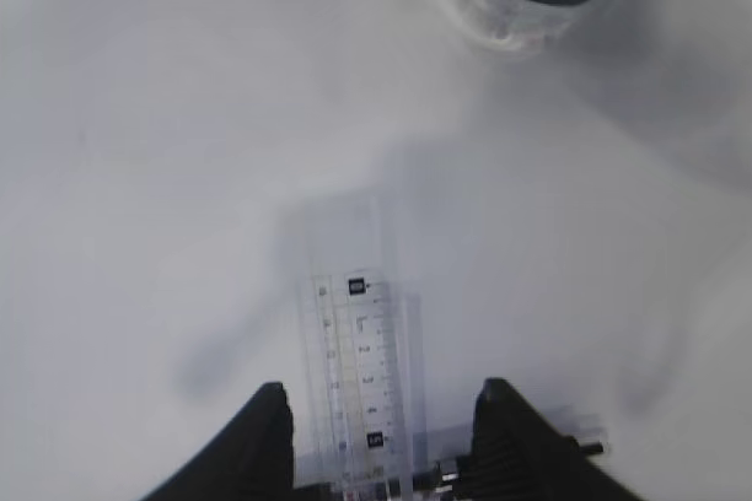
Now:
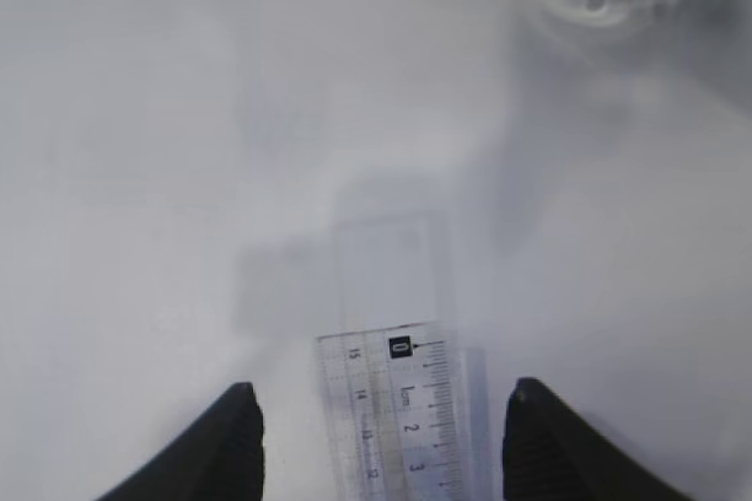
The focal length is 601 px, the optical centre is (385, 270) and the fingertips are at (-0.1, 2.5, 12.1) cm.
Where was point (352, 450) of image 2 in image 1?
[319, 367]
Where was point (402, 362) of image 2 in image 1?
[358, 298]
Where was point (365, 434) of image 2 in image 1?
[329, 354]
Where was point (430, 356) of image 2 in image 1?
[379, 294]
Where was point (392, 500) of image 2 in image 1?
[349, 406]
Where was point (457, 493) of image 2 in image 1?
[398, 399]
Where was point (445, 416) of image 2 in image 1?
[389, 340]
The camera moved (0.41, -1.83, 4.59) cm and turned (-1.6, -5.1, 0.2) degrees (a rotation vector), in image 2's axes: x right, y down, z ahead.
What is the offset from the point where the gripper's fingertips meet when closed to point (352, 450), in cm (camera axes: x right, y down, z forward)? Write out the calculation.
Match in image 1: (319, 367)
Lens distortion: small
Corrected for the turn = (319, 367) rotated by (1.6, 5.1, -0.2) degrees = (373, 349)
Disparity in y = 349 − 450 = -101 px
Pixels from centre = 349 − 270 = 79 px
Depth = (focal length × move down − pixels from centre × move ahead) / disparity = (601 × (-1.83) − 79 × 4.59) / (-101) = (-1099.83 − 362.61) / (-101) = -1462.44 / (-101) = 14.5 cm
Right of the camera = (x − centre x) × depth / focal length = (352 − 385) × 14.5 / 601 = -0.8 cm
Down from the camera = (y − centre y) × depth / focal length = (450 − 270) × 14.5 / 601 = 4.3 cm
Offset = (right, down, depth) − fingertips = (-0.8, 4.3, 14.5) − (-0.1, 2.5, 12.1) = (-0.7, 1.8, 2.4) cm
Is that point where the fingertips would close? no
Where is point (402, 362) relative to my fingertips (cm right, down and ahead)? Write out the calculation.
Match in image 1: (358, 298)
Lens distortion: small
Corrected for the turn = (358, 298) rotated by (1.6, 5.1, -0.2) degrees = (412, 281)
Disparity in y = 281 − 362 = -81 px
Pixels from centre = 281 − 270 = 11 px
Depth = (focal length × move down − pixels from centre × move ahead) / disparity = (601 × (-1.83) − 11 × 4.59) / (-81) = (-1099.83 − 50.49) / (-81) = -1150.32 / (-81) = 14.2 cm
Right of the camera = (x − centre x) × depth / focal length = (402 − 385) × 14.2 / 601 = 0.4 cm
Down from the camera = (y − centre y) × depth / focal length = (362 − 270) × 14.2 / 601 = 2.2 cm
Offset = (right, down, depth) − fingertips = (0.4, 2.2, 14.2) − (-0.1, 2.5, 12.1) = (0.5, -0.3, 2.1) cm
Is that point where the fingertips would close? no
